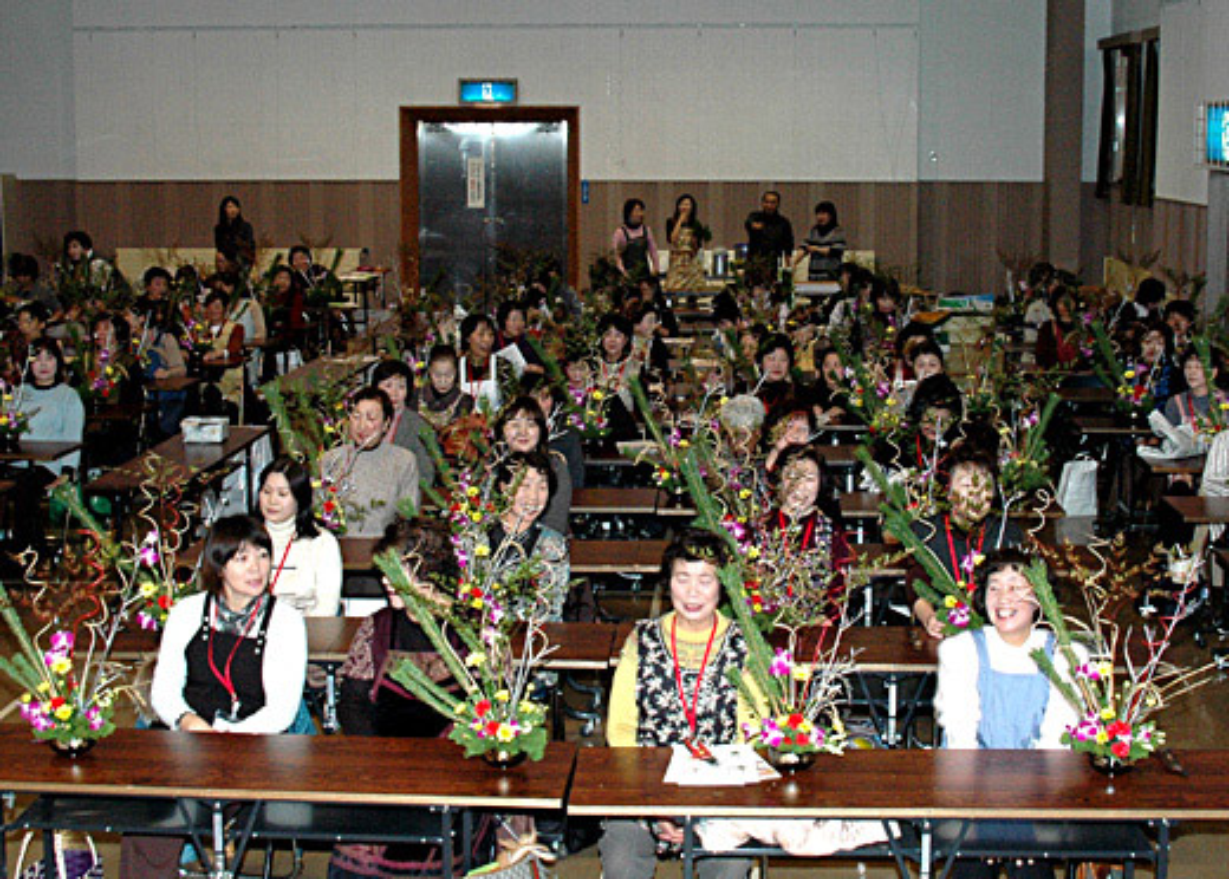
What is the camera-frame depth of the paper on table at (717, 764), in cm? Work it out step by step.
Edges: (663, 775), (780, 775)
Physical size across the view ≈ 29.8 cm
Size in the image = 780 − 663 = 117 px
Focal length ≈ 1620 px
Distance = focal length × physical size / size in the image = 1620 × 29.8 / 117 = 412.6 cm
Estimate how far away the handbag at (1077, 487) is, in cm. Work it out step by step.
Edges: (1077, 458), (1077, 517)
Physical size across the view ≈ 32.3 cm
Size in the image = 517 − 458 = 59 px
Distance = focal length × physical size / size in the image = 1620 × 32.3 / 59 = 886.9 cm
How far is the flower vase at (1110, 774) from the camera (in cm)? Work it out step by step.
Edges: (1091, 767), (1133, 767)
Physical size across the view ≈ 10.7 cm
Size in the image = 1133 − 1091 = 42 px
Distance = focal length × physical size / size in the image = 1620 × 10.7 / 42 = 412.7 cm
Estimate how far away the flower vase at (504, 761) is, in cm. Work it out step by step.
Edges: (480, 757), (527, 760)
Physical size across the view ≈ 12.0 cm
Size in the image = √((527 − 480)² + (760 − 757)²) = 47 px
Distance = focal length × physical size / size in the image = 1620 × 12.0 / 47 = 413.6 cm
